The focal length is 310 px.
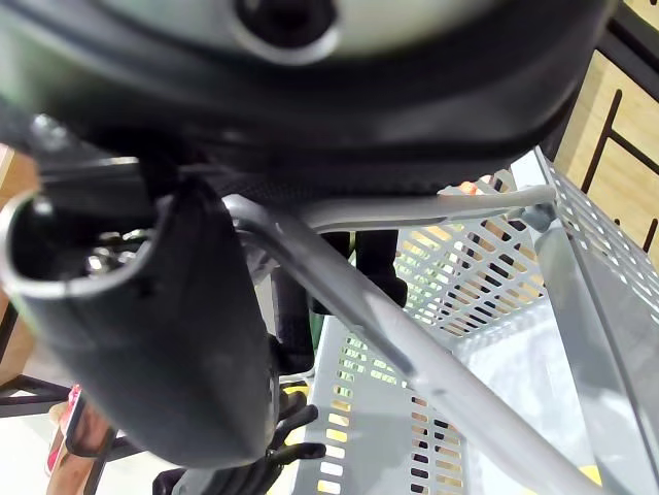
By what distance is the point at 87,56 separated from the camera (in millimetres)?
38

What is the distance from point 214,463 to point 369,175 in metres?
0.07

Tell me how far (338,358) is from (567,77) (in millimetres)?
292

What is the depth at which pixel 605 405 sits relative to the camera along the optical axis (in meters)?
0.10

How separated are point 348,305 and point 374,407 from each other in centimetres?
27.3

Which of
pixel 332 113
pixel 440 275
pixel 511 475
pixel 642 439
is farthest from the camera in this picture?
pixel 440 275

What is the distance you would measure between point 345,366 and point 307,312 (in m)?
0.21

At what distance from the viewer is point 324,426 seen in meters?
0.27

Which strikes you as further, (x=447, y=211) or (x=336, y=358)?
(x=336, y=358)

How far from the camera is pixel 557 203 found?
155mm

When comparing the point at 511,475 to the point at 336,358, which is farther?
the point at 336,358

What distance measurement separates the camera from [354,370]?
0.31 metres

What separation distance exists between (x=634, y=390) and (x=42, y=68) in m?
0.16

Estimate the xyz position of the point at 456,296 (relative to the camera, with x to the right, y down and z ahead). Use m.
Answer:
(0.118, 0.043, 0.303)

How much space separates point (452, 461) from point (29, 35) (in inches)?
15.64

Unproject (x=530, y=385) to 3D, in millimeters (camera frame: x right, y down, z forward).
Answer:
(173, 118, 276)

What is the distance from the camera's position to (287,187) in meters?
0.06

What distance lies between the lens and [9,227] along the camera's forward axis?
0.136 ft

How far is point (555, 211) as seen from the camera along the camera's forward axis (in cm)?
15.1

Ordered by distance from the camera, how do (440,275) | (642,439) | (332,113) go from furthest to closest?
(440,275) → (642,439) → (332,113)

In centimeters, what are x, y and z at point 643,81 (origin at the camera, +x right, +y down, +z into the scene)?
(52.4, -28.9, 51.4)

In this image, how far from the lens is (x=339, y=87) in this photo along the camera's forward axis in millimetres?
44

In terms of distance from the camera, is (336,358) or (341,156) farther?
(336,358)
